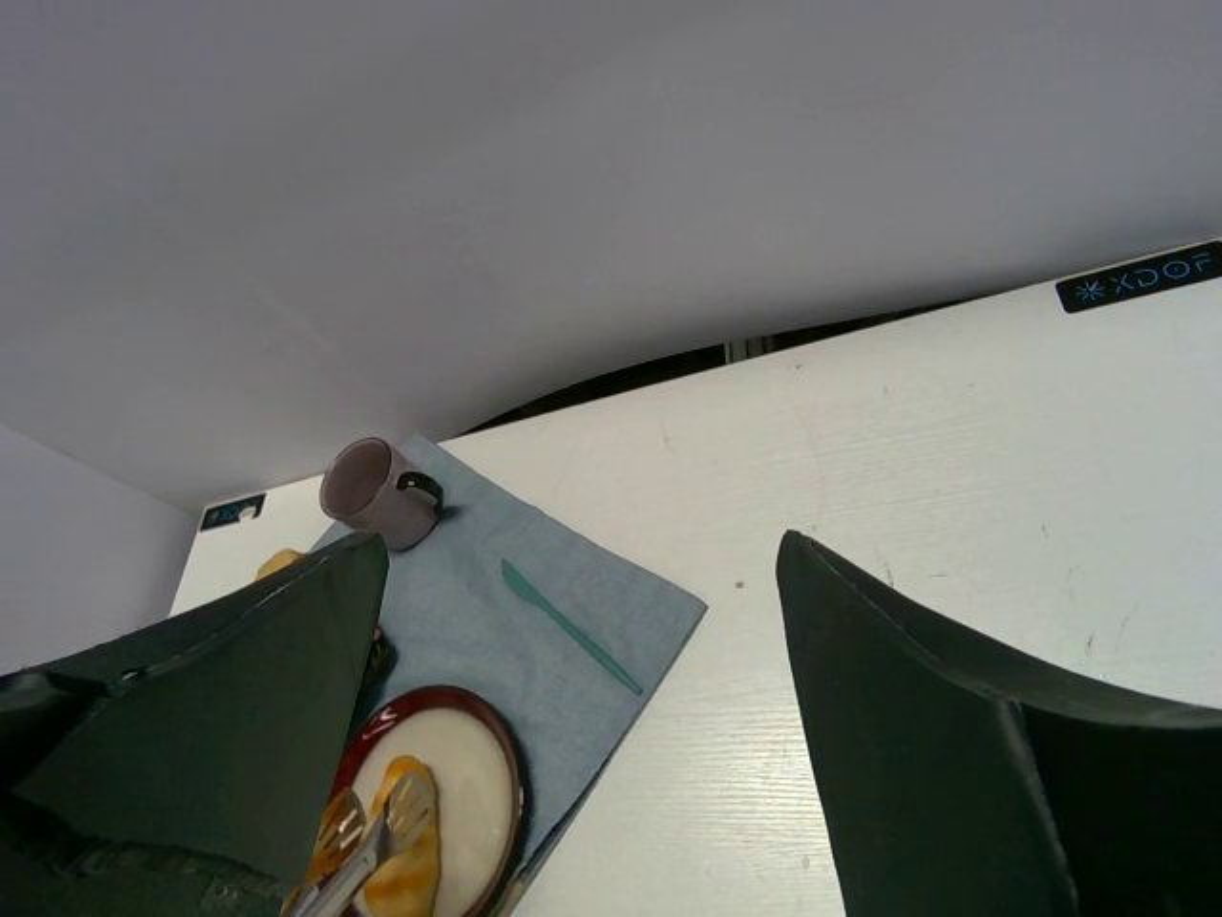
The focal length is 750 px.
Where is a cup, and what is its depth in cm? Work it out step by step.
Position in the image: (375, 491)
Opposite edges: (330, 464), (436, 521)
Span in the image = √((436 - 330)² + (521 - 464)²) = 120 px
Real span ≈ 12.1 cm
Distance = focal length · real span / span in the image = 750 · 12.1 / 120 = 75.6 cm
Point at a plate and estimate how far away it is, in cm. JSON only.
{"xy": [443, 725], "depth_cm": 63.1}
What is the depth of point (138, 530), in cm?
92.2
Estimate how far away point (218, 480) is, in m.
0.916
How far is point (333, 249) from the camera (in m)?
0.624
